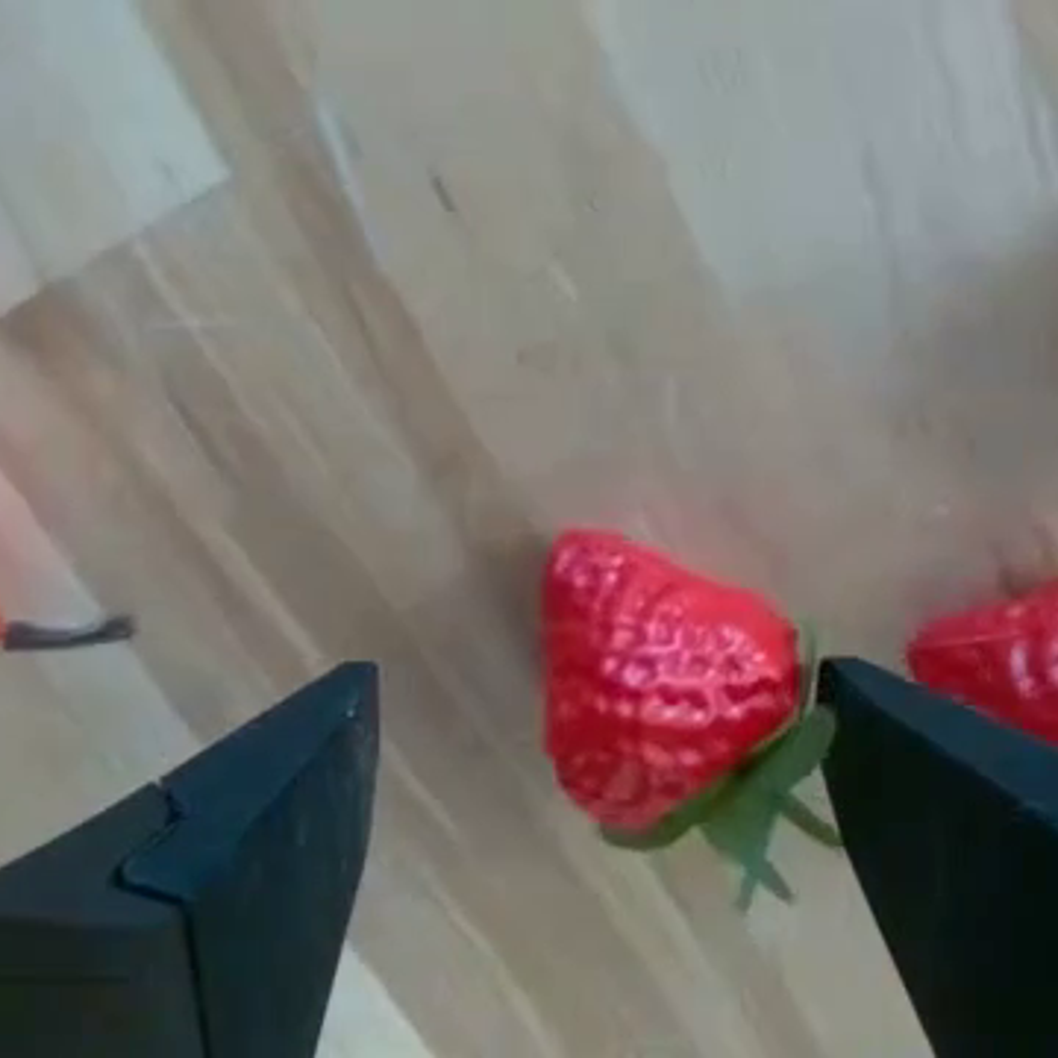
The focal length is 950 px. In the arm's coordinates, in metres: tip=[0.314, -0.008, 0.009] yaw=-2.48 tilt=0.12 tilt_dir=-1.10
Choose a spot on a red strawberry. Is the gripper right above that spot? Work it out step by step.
Red strawberry: pixel (656, 683)
Where the gripper would land: (615, 690)
Offset right in the picture ~ 0.003 m
Offset up in the picture ~ 0.003 m
Picture right, in the arm's axes = (cos(yaw), sin(yaw)) = (cos(-2.48), sin(-2.48)) = (-0.789, -0.614)
Picture up, in the arm's axes = (-sin(yaw), cos(yaw)) = (0.614, -0.789)
Move = offset right * picture right + offset up * picture up = 0.003 * (-0.789, -0.614) + 0.003 * (0.614, -0.789) = (-0.001, -0.004) m
Target = tip + move = (0.314, -0.008) + (-0.001, -0.004) = (0.313, -0.012) m
Length of the move = sqrt((-0.001)**2 + (-0.004)**2) = 0.004 m
Lined up (within 0.02 m)? 0.004 < 0.02, so yes
